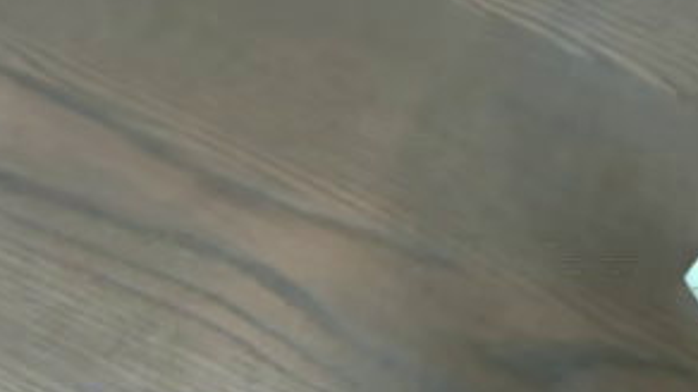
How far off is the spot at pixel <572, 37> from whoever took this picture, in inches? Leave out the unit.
20.4
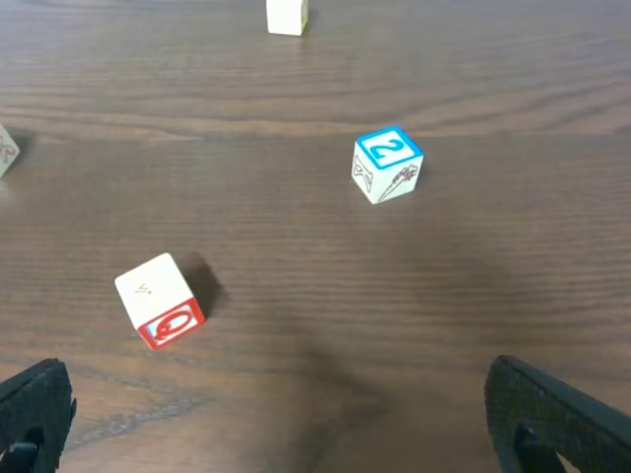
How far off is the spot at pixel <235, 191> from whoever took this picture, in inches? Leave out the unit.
10.7
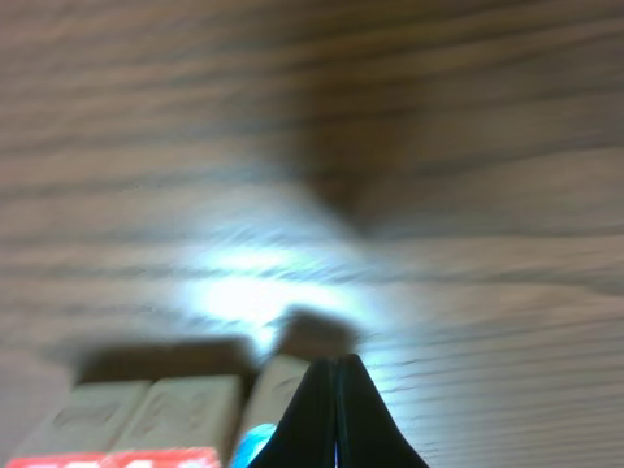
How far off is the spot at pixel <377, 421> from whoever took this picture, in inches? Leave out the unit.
2.5
